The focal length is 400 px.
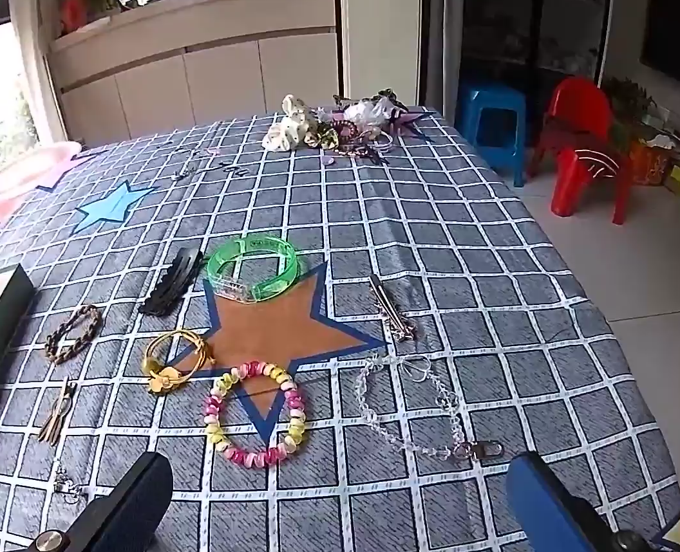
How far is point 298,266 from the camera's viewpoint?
13.28 inches

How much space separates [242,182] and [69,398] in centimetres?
31.9

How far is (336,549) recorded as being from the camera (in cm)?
16.5

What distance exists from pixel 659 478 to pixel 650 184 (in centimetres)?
246.2

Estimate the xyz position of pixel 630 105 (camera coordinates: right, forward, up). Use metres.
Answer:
(1.793, 1.829, 1.176)

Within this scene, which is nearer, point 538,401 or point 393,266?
point 538,401

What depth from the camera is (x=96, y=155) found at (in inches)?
25.42

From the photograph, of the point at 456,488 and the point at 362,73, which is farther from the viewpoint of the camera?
the point at 362,73

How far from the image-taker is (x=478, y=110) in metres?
1.439

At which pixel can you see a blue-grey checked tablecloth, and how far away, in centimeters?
(413, 522), 17.5 centimeters

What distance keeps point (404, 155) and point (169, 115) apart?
1270 mm

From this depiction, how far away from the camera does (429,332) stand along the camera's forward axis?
275 mm

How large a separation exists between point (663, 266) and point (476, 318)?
5.197ft

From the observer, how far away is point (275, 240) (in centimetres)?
36.4

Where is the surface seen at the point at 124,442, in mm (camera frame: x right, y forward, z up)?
(-140, 210, -101)

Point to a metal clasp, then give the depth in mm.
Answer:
(483, 450), 204 mm

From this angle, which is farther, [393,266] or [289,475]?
[393,266]

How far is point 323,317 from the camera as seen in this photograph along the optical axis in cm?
29.1

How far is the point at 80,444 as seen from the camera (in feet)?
0.679
